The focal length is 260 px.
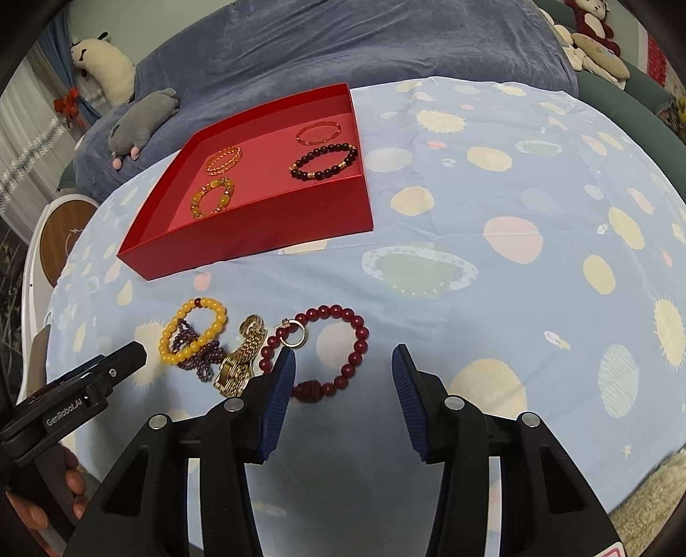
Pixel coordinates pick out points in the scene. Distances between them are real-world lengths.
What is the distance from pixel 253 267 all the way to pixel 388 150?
17.4 centimetres

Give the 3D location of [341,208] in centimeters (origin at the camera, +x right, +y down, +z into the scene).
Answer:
(-0.2, -5.2, 16.8)

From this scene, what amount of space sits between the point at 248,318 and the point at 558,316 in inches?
7.99

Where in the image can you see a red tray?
(274, 225)

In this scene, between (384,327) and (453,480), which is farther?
(384,327)

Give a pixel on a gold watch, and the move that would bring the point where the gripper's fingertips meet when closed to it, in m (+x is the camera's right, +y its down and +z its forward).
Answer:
(240,360), offset (-0.064, 0.007, 0.021)

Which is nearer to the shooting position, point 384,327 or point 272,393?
point 272,393

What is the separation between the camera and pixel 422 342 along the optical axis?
0.141 metres

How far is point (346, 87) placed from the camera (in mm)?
274

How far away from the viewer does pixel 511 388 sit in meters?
0.115

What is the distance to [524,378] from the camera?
4.54 inches

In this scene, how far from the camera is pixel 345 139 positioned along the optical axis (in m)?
0.269

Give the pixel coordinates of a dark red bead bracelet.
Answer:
(338, 351)

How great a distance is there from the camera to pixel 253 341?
6.39 inches

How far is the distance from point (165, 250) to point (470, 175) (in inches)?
10.70

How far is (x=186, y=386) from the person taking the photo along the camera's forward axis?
158 mm

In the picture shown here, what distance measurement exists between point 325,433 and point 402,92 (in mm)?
442

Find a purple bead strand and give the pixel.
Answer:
(208,361)

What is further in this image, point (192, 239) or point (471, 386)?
point (192, 239)

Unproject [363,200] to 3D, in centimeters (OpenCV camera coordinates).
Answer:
(1.2, -5.6, 16.2)

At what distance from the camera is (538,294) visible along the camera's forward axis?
0.446 feet

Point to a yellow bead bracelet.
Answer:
(193, 330)
